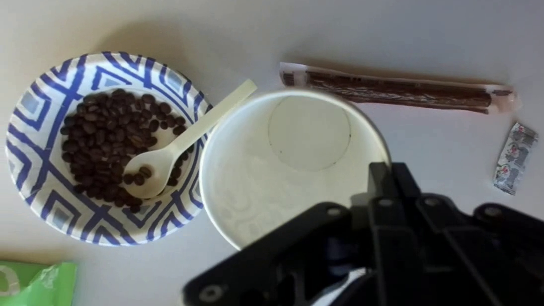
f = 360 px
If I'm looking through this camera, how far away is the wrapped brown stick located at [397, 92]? 35.5 cm from the camera.
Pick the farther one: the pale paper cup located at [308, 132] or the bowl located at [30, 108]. The bowl.
